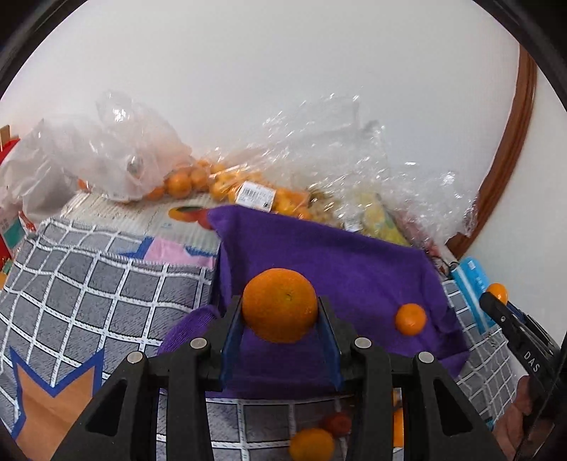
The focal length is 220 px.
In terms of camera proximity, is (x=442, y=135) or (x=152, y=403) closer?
(x=152, y=403)

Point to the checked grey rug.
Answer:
[89, 291]

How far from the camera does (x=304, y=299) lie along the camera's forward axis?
103mm

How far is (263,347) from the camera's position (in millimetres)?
176

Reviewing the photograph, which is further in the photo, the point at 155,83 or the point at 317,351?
the point at 155,83

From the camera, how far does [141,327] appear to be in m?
0.15

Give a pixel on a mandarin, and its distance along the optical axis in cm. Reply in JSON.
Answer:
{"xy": [410, 319], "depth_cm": 21.5}

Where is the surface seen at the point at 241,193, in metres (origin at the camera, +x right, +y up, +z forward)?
(-0.058, 0.080, 0.318)

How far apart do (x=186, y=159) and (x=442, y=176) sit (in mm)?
406

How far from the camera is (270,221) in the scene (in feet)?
0.90

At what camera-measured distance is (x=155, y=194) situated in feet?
0.91

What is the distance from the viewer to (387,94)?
0.30 metres

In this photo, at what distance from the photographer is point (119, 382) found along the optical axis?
0.05 metres

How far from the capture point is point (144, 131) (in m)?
0.18

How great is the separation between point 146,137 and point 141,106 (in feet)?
0.13

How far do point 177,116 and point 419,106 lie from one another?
46.8 centimetres

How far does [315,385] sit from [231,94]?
405 millimetres

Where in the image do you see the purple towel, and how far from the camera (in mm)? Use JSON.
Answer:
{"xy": [340, 255], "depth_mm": 300}

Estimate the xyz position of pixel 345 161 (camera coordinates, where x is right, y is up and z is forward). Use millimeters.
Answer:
(110, 142, 336)

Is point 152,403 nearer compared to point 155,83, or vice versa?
point 152,403
